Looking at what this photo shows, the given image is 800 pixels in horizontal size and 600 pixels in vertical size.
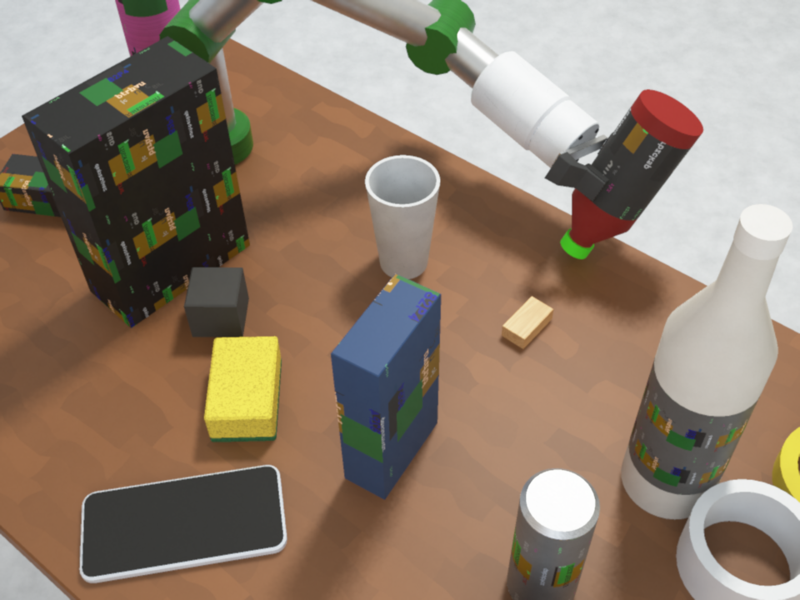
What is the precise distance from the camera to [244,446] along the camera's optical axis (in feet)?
2.76

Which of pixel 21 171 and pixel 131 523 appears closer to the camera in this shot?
pixel 131 523

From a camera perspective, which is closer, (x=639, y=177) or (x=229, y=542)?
(x=229, y=542)

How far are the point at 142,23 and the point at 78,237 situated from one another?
34.8 centimetres

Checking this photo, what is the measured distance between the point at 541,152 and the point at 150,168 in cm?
35.7

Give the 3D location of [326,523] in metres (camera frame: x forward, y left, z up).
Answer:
(0.793, 0.059, -0.180)

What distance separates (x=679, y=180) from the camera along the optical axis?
2.33m

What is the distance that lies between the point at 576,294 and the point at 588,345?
6.1 centimetres

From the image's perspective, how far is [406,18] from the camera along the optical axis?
0.93m

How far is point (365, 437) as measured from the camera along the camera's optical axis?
745 mm

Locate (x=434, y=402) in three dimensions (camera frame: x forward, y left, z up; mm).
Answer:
(818, -29, -85)

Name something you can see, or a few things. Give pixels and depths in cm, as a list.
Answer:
- box (142, 176): 82.8 cm

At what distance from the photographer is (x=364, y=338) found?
2.273ft

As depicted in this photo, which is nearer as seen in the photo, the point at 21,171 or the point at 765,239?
the point at 765,239

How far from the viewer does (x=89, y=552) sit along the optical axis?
77.1cm

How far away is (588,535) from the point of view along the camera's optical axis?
651 mm

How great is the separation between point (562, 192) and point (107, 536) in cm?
170.2

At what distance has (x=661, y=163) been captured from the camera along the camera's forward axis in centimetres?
86.4
